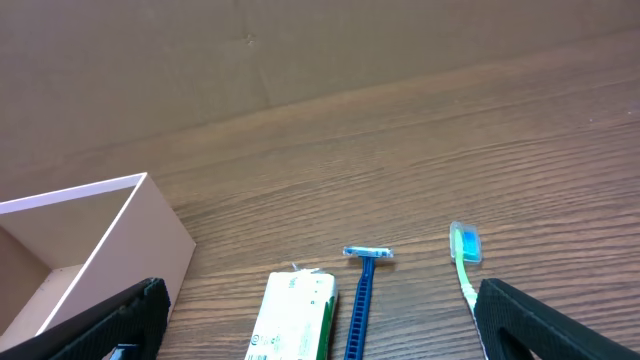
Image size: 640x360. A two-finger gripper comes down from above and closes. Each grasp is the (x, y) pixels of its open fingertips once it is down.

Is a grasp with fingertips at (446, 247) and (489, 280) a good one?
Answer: No

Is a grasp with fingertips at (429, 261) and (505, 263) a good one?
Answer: Yes

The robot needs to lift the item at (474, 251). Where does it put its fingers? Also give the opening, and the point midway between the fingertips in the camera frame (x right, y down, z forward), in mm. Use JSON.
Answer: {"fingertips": [[439, 262], [495, 262]], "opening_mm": 43, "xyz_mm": [124, 70, 268]}

